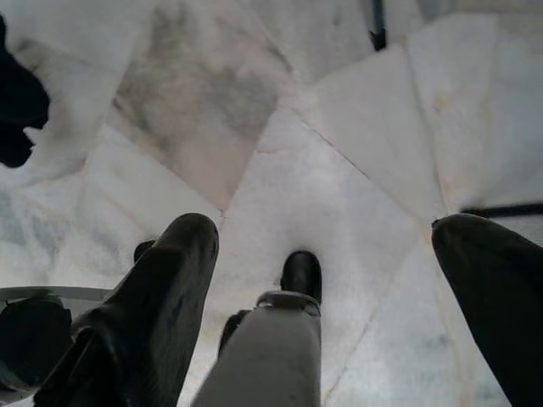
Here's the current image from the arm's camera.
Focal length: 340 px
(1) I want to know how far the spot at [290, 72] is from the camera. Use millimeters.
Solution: The spot at [290, 72] appears at a camera distance of 625 mm.
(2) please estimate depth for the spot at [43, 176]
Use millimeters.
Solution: The spot at [43, 176] is at a depth of 700 mm.
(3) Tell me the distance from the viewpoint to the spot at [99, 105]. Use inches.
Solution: The spot at [99, 105] sits 26.9 in from the camera.
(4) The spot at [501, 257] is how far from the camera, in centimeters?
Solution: The depth of the spot at [501, 257] is 7.2 cm.
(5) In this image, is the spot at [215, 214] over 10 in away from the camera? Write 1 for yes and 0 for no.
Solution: 1
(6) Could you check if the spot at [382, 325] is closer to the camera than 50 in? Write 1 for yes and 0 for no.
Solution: 1
